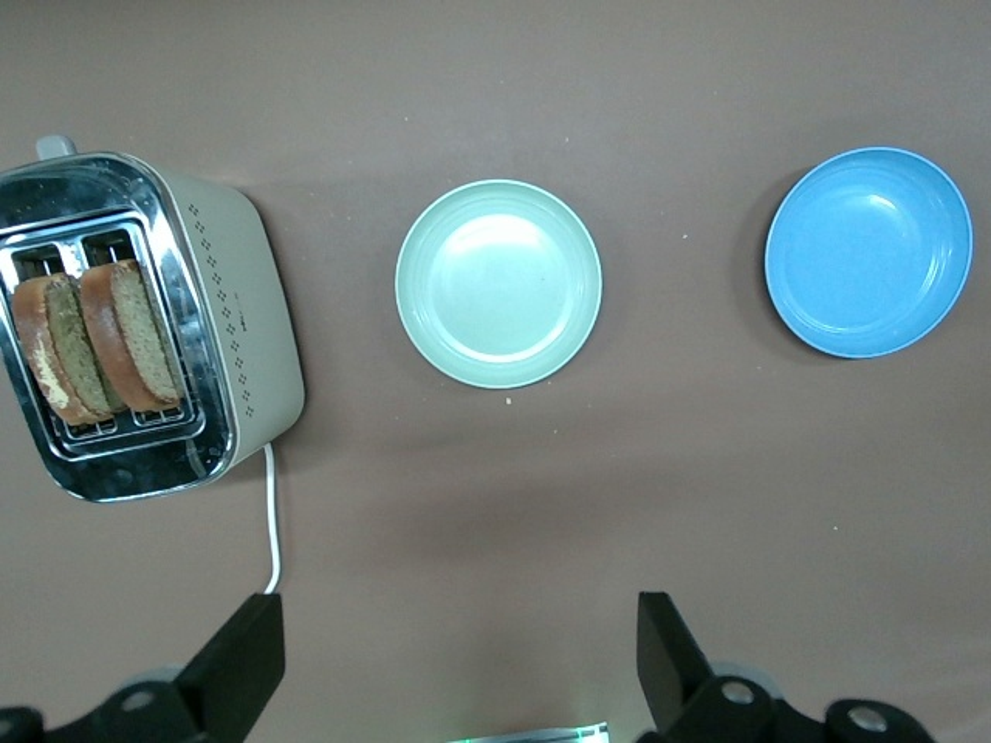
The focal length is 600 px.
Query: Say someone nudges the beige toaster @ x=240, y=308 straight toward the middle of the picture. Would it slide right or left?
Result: right
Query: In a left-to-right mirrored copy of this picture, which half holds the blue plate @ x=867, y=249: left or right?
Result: left
